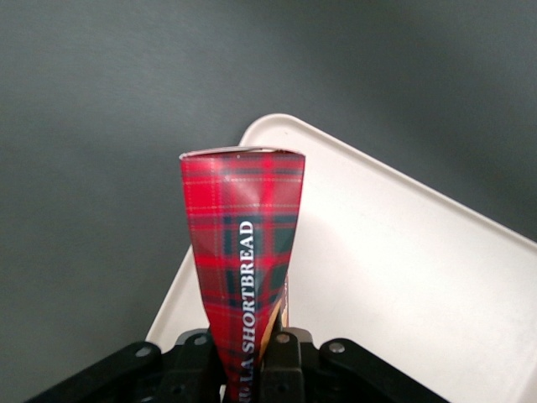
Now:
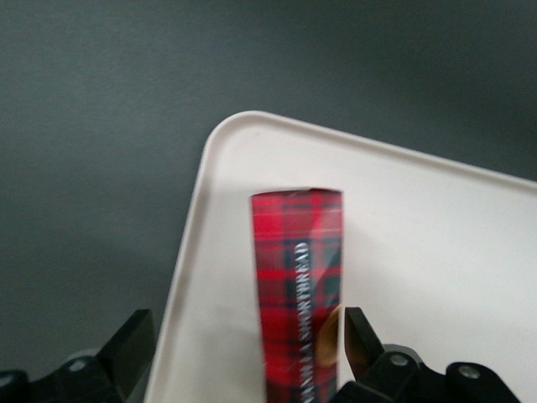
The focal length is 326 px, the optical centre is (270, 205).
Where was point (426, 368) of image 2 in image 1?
on the gripper
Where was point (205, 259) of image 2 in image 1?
hidden
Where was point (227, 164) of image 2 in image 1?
hidden
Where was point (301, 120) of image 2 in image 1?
[320, 132]
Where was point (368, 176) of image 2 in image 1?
[364, 187]
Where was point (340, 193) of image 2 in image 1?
moved
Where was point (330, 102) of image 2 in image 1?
[346, 122]
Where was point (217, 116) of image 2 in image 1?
[255, 115]
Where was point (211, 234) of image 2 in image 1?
hidden
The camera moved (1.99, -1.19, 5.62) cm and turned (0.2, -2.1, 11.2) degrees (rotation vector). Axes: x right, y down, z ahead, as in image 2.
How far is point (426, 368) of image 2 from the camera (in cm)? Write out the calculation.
Match in image 1: it moves with the camera, so can't triangulate
Estimated depth ≈ 10.5 cm
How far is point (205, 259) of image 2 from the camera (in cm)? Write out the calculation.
Match in image 1: hidden, so can't triangulate
Estimated depth ≈ 23.9 cm
